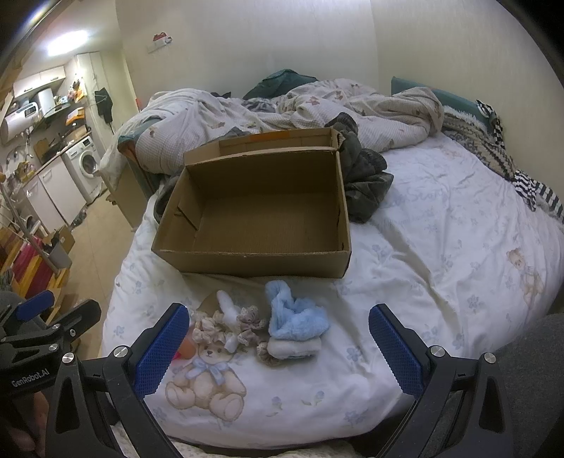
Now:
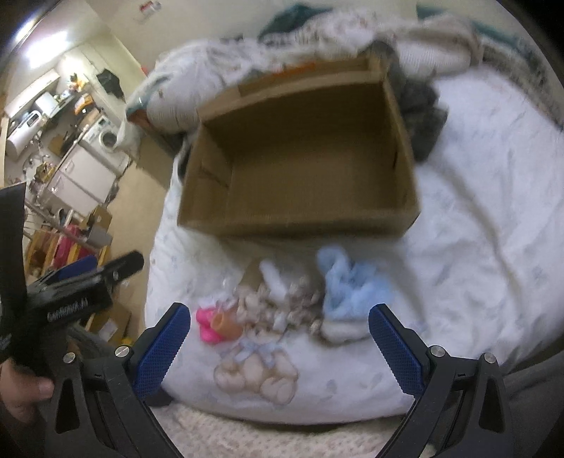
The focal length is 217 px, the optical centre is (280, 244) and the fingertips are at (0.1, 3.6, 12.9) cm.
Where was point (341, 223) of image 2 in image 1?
[287, 264]
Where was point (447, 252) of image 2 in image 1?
[380, 290]
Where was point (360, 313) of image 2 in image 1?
[300, 332]
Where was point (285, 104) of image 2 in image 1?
[255, 163]
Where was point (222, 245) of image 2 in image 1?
[185, 278]
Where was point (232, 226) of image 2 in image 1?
[197, 258]
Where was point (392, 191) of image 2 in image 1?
[335, 244]
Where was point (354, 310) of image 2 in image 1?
[295, 330]
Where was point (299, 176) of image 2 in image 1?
[258, 226]
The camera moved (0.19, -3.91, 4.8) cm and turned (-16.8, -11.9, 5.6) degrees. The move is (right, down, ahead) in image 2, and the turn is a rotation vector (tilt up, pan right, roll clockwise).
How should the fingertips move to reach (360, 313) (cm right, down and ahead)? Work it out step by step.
In image 1: (300, 332)
Lens distortion: small
Corrected for the turn = (300, 332) rotated by (16.8, 11.9, -5.6) degrees = (350, 262)
Shift in y = 262 - 313 = -51 px
Pixels from centre = 262 - 244 = 18 px
Depth = (focal length * move down - pixels from centre * move ahead) / shift = (217 * (-3.91) - 18 * 4.8) / (-51) = (-848.47 - 86.4) / (-51) = -934.87 / (-51) = 18.3 cm
Right of the camera: about 7.4 cm
Down from the camera: about 6.4 cm
From the fingertips = (right, down, depth) - fingertips = (7.4, 6.4, 18.3) - (0.1, 3.6, 12.9) = (7.3, 2.8, 5.4) cm
Would the fingertips close on that exact spot? no
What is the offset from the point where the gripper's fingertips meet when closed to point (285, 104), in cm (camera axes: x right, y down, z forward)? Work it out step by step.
In image 1: (255, 163)
Lens distortion: too large to triangulate
Depth: about 26.2 cm
Right of the camera: about 0.7 cm
Down from the camera: about -19.8 cm
From the fingertips = (right, down, depth) - fingertips = (0.7, -19.8, 26.2) - (0.1, 3.6, 12.9) = (0.6, -23.4, 13.3) cm
Would the fingertips close on that exact spot? no
